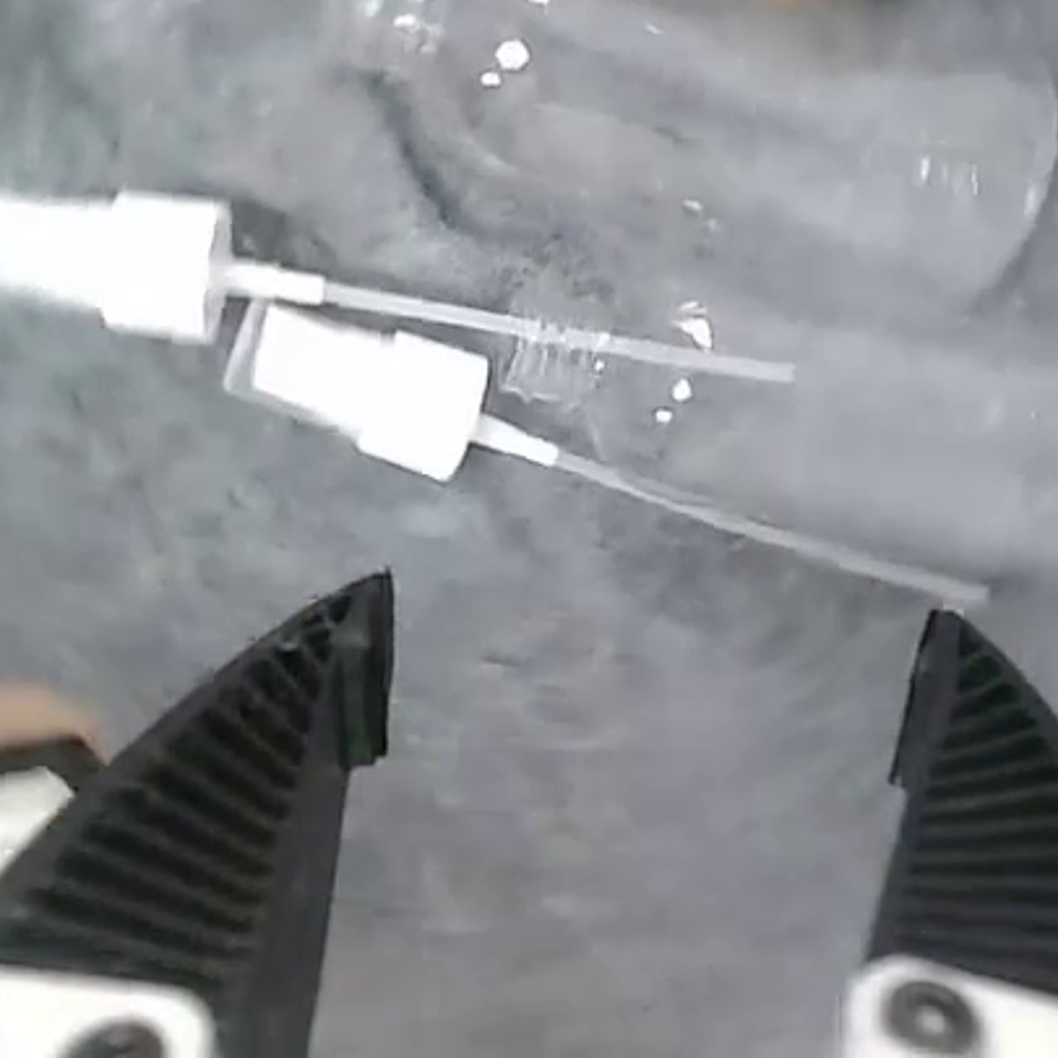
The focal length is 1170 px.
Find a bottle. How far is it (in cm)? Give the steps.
Pixel: (780, 152)
Edge pixels: (328, 5), (1033, 223)
Apparent size = sqrt((1033 - 328)**2 + (223 - 5)**2) = 738 px
True size ~ 14.0 cm
Depth = focal length * true size / apparent size = 1170 * 14.0 / 738 = 22.2 cm
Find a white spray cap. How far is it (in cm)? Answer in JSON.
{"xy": [126, 256], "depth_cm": 20.6}
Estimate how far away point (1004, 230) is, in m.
0.23
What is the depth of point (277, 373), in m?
0.22
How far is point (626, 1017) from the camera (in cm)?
25.7
